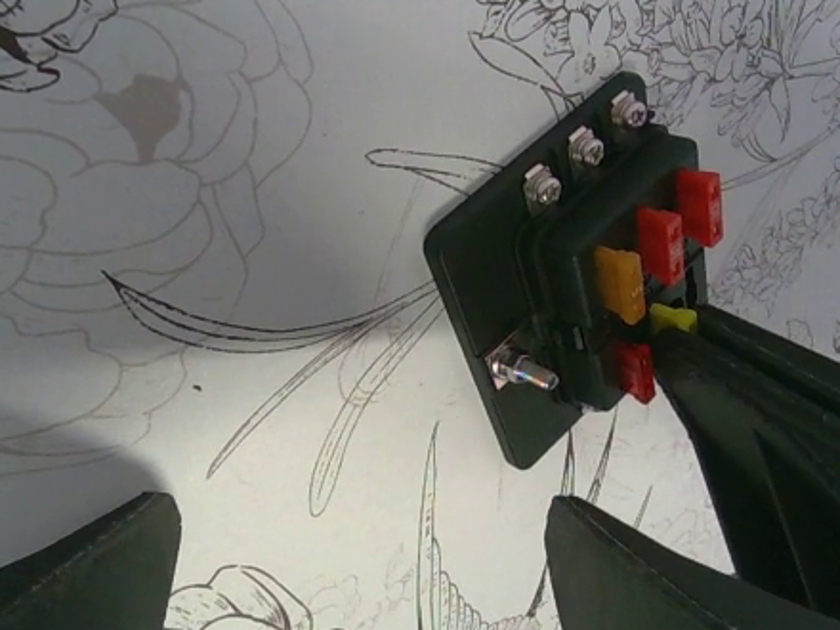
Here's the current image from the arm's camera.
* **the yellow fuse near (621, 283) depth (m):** 0.174
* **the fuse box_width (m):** 0.074
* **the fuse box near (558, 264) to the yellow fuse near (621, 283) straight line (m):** 0.016
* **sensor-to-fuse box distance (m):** 0.172
